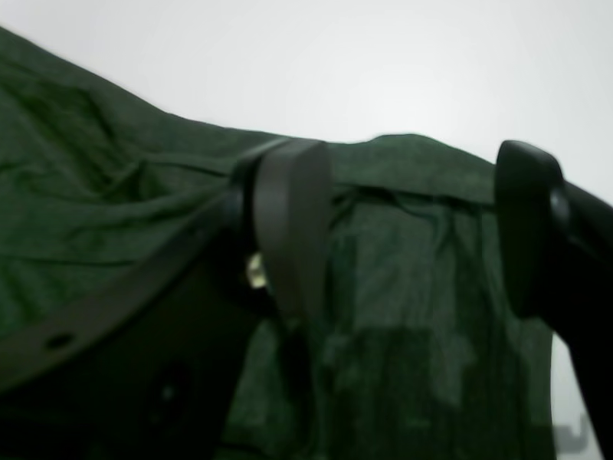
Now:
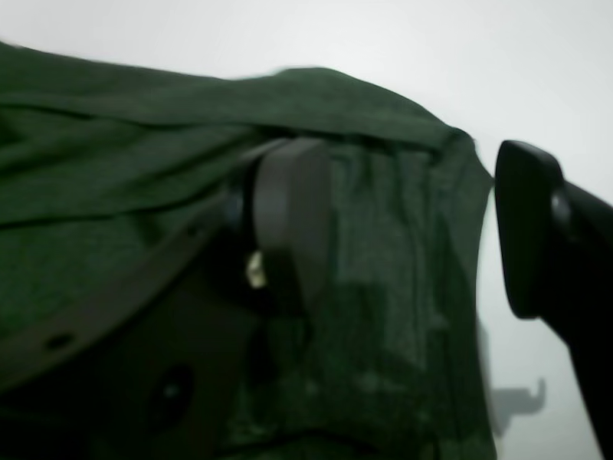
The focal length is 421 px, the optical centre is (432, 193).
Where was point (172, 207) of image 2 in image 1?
hidden
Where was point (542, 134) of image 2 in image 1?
[604, 187]
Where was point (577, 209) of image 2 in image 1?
on the gripper
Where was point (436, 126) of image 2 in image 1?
hidden
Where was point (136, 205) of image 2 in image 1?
hidden
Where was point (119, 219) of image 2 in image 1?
hidden
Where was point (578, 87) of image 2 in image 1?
out of view
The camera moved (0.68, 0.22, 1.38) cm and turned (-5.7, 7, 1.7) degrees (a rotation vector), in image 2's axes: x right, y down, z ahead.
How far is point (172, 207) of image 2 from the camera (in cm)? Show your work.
In image 1: hidden, so can't triangulate
Depth ≈ 17.7 cm
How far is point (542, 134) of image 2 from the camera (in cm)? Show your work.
In image 1: (604, 187)
Lens distortion: small
Without the rotation = (604, 187) rotated by (5.7, -7, -1.7) degrees = (547, 142)
Shift in y = 142 - 134 = 8 px, too small to triangulate
Depth ≈ 22.7 cm
